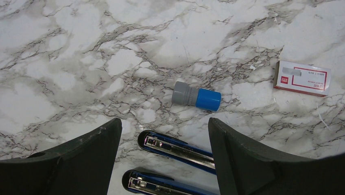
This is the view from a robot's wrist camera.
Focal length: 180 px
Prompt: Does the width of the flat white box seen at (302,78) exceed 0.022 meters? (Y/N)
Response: Y

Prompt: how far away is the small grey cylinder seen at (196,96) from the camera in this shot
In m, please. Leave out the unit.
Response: 0.237

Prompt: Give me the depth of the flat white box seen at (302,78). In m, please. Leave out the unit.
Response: 0.243

